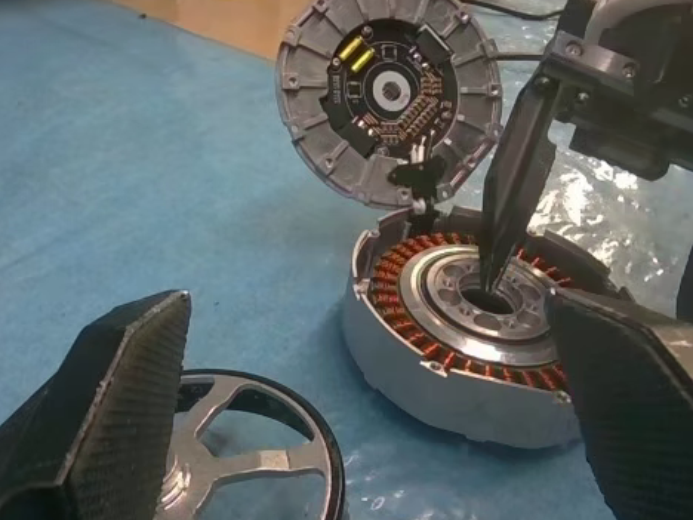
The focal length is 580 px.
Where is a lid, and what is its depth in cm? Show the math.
Location: (385, 67)
Endpoints: (307, 10), (474, 168)
Size in pixels = sqrt((474 - 307)^2 + (168 - 10)^2) = 230 px
Actual size ≈ 9.0 cm
Distance from the camera = focal length * actual size / size in pixels = 580 * 9.0 / 230 = 22.7 cm
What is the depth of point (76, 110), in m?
0.33
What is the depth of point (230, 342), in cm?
20.0
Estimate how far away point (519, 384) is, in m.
0.16
